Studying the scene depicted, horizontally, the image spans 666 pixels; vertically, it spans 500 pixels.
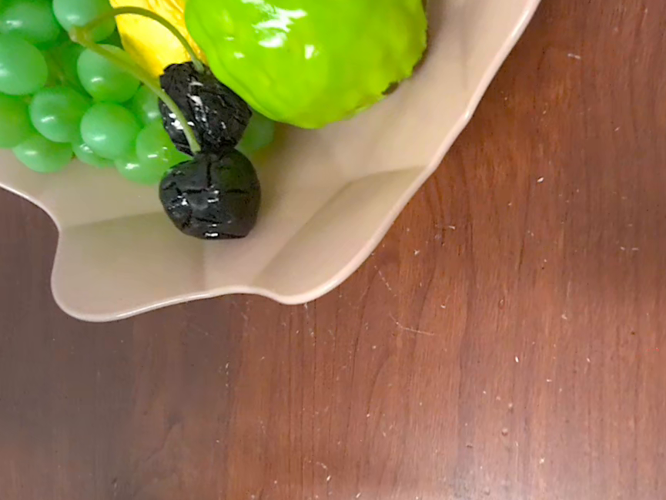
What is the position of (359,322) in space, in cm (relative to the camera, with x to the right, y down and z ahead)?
(1.2, 2.9, 22.1)

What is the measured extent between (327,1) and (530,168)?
0.088m

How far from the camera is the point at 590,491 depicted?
0.169 meters

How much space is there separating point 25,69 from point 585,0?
0.641 ft

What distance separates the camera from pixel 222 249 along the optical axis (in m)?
0.201

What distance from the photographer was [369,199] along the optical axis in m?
0.163

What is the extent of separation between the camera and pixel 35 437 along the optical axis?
32.7 centimetres

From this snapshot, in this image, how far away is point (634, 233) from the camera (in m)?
0.163

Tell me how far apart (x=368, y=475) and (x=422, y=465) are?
0.99 inches

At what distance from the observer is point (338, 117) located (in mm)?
180

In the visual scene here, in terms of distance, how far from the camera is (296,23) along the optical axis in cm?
15.3

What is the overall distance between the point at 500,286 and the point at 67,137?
16.5 cm

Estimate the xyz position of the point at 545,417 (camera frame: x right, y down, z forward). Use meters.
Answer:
(0.079, 0.059, 0.178)

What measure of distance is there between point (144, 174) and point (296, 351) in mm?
88

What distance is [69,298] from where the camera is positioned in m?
0.199

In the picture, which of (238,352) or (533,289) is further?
(238,352)

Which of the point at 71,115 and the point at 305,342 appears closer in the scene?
the point at 71,115

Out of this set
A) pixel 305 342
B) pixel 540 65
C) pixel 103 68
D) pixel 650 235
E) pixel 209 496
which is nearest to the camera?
pixel 650 235

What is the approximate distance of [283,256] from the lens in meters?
0.180

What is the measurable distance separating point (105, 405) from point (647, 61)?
0.293 m

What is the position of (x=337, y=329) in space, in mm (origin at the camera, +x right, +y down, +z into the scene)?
(4, 32, 226)

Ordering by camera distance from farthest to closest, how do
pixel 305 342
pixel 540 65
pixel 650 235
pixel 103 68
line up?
pixel 305 342
pixel 103 68
pixel 540 65
pixel 650 235

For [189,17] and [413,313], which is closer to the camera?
[189,17]
